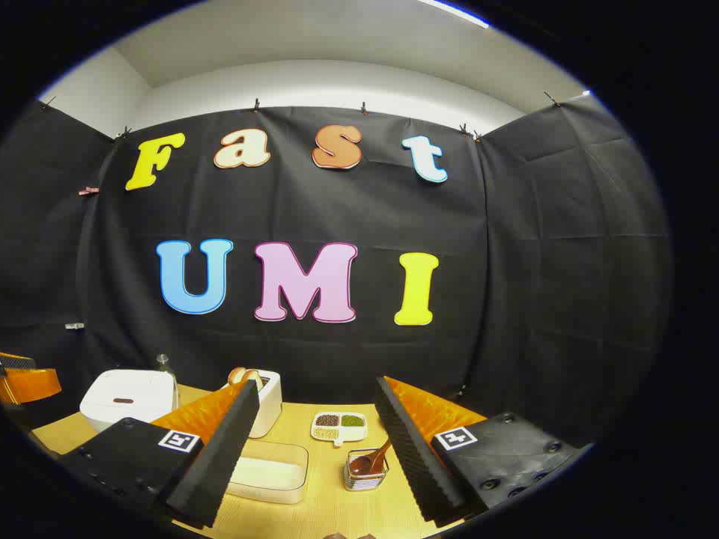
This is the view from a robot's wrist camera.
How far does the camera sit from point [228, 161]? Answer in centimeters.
The distance between the lens and point [228, 161] is 73.9 centimeters.
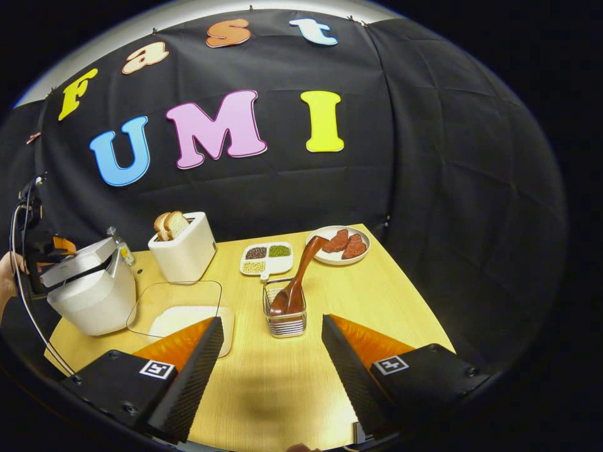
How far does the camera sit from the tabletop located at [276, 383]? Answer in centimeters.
The distance between the lens and the tabletop located at [276, 383] is 24.1 centimeters.
